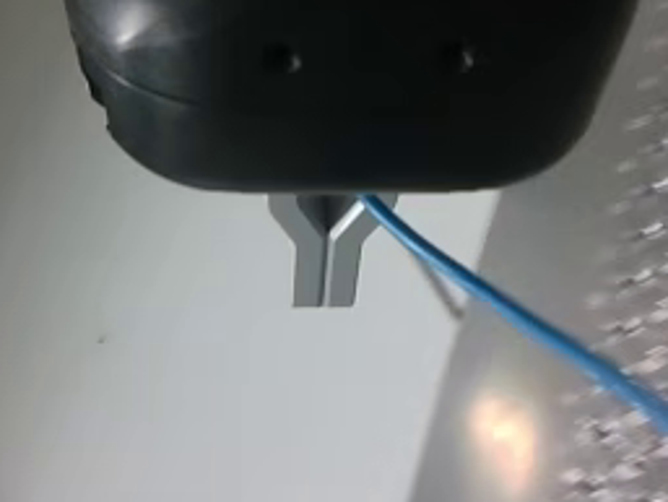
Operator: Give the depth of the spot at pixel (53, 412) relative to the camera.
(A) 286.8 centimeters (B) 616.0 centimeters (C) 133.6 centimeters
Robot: (C) 133.6 centimeters
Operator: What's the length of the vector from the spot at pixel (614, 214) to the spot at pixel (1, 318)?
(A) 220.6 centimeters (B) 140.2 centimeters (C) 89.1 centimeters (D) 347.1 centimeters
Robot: (B) 140.2 centimeters
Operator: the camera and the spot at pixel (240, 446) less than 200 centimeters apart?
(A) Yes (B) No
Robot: (A) Yes
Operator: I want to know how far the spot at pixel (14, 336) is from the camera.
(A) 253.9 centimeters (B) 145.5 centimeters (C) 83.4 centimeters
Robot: (B) 145.5 centimeters
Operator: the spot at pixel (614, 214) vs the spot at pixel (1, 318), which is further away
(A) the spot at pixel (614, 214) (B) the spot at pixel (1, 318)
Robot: (B) the spot at pixel (1, 318)
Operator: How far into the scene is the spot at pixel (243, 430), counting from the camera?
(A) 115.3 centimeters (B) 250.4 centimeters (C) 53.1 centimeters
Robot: (A) 115.3 centimeters
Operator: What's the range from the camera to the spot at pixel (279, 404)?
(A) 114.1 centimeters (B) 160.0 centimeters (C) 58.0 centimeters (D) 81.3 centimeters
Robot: (A) 114.1 centimeters
